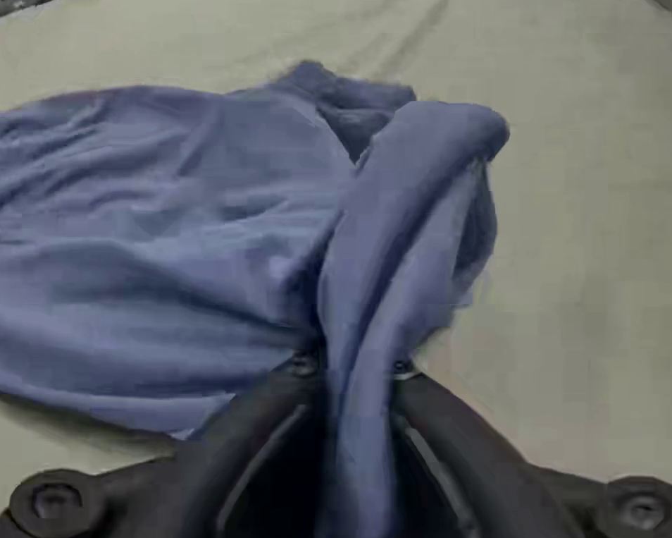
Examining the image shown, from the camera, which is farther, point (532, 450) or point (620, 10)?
point (620, 10)

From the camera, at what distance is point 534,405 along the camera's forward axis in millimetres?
183

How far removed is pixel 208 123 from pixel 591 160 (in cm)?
31.7

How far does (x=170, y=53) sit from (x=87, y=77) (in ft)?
0.406

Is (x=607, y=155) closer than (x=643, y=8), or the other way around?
(x=607, y=155)

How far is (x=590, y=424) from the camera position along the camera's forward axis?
17.1 centimetres

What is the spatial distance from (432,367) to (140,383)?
5.40 inches

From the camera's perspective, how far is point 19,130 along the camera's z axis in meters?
0.330

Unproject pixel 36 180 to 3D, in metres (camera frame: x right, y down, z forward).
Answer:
(-0.237, -0.054, 0.256)

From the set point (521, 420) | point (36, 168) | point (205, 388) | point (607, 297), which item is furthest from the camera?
point (36, 168)

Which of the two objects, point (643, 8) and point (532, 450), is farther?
point (643, 8)

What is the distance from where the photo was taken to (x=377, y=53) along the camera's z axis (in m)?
0.404

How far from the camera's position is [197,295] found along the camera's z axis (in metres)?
0.164

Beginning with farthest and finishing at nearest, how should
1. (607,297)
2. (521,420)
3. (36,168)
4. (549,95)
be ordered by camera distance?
(549,95) → (36,168) → (607,297) → (521,420)

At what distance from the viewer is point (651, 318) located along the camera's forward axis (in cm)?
19.7

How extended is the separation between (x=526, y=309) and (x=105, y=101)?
406 millimetres

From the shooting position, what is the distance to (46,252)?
0.585 feet

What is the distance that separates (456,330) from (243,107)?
0.225m

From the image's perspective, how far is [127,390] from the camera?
156 mm

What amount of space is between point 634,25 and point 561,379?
65.7 cm

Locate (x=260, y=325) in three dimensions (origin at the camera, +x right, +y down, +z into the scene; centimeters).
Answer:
(-3.0, 2.3, 16.1)

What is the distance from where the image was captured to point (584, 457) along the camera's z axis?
163mm

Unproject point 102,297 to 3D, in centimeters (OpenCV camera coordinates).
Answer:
(-10.9, 1.9, 17.1)
